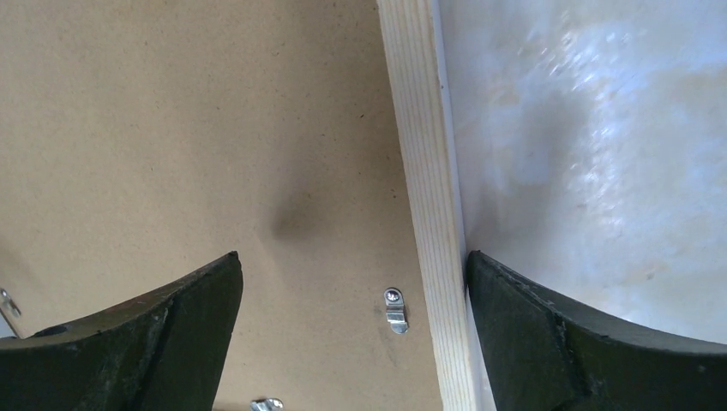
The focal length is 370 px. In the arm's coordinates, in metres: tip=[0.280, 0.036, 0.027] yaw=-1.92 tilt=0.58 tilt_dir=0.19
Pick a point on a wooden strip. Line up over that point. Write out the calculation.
Wooden strip: at (410, 16)
Going straight down, the gripper lands at: (361, 248)
Offset right in the image ≈ 0.017 m
Offset up in the image ≈ 0.087 m
Image right, in the arm's axes = (cos(yaw), sin(yaw)) = (cos(-1.92), sin(-1.92)) = (-0.342, -0.940)
Image up, in the arm's axes = (-sin(yaw), cos(yaw)) = (0.940, -0.342)
Move = offset right · image right + offset up · image up = 0.017 · (-0.342, -0.940) + 0.087 · (0.940, -0.342) = (0.076, -0.046) m
New position = tip + move = (0.280, 0.036) + (0.076, -0.046) = (0.356, -0.010) m
Length of the move = √(0.076² + (-0.046)²) = 0.089 m
Lined up before the move (within 0.02 m)? 0.089 ≥ 0.02, so no
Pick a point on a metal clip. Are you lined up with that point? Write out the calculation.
Metal clip: at (392, 294)
Going straight down, the gripper lands at: (361, 248)
Offset right in the image ≈ 0.013 m
Offset up in the image ≈ -0.022 m
Image right, in the arm's axes = (cos(yaw), sin(yaw)) = (cos(-1.92), sin(-1.92)) = (-0.342, -0.940)
Image up, in the arm's axes = (-sin(yaw), cos(yaw)) = (0.940, -0.342)
Move = offset right · image right + offset up · image up = 0.013 · (-0.342, -0.940) + (-0.022) · (0.940, -0.342) = (-0.025, -0.005) m
New position = tip + move = (0.280, 0.036) + (-0.025, -0.005) = (0.255, 0.031) m
Length of the move = √((-0.025)² + (-0.005)²) = 0.025 m
Lined up (within 0.02 m)? 0.025 ≥ 0.02, so no
